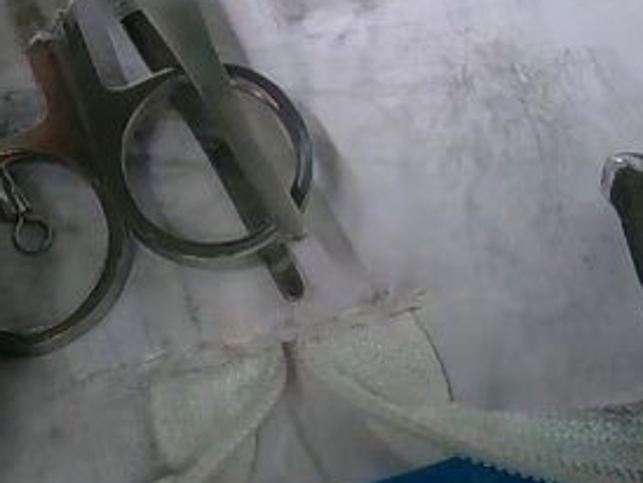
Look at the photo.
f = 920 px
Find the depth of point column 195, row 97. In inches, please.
4.3in
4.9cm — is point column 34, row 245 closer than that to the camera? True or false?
false
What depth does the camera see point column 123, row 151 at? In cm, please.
10.4cm
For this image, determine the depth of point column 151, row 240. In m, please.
0.100m
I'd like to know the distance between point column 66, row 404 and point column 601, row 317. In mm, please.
54mm
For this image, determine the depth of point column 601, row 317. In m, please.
0.099m
